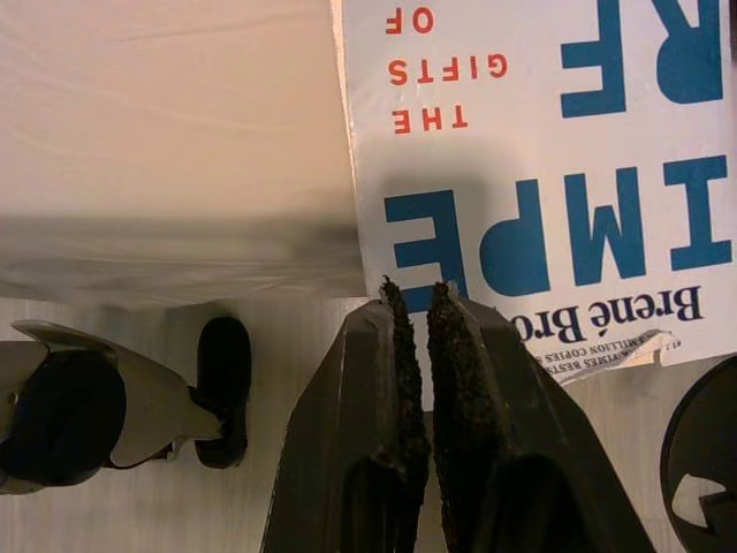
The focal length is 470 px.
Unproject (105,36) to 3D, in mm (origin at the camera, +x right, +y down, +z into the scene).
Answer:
(-97, -87, 170)

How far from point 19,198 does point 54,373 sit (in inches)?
6.17

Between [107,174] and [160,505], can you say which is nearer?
[107,174]

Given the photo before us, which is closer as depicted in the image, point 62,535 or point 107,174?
point 107,174

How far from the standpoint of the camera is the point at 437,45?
0.496ft

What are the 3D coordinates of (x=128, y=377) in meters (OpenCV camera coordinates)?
(-0.188, 0.083, 0.362)

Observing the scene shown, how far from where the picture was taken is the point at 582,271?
0.167m

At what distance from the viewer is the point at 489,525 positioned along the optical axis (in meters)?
0.065

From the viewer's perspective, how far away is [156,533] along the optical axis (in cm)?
62.1

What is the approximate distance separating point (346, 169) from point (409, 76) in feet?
0.121

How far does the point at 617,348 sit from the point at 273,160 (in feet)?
0.470

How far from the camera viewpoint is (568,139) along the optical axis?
6.16 inches

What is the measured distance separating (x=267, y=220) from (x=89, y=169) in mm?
71

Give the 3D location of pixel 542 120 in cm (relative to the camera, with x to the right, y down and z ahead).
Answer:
(5.8, -5.1, 15.5)

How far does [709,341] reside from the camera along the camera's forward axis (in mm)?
175

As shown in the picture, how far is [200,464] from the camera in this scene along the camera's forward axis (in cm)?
62.7

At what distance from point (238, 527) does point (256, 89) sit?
0.623 m

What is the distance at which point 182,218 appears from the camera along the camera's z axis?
181 millimetres

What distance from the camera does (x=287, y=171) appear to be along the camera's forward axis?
6.49 inches

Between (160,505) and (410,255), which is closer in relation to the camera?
(410,255)

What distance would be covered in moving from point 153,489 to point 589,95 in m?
0.691
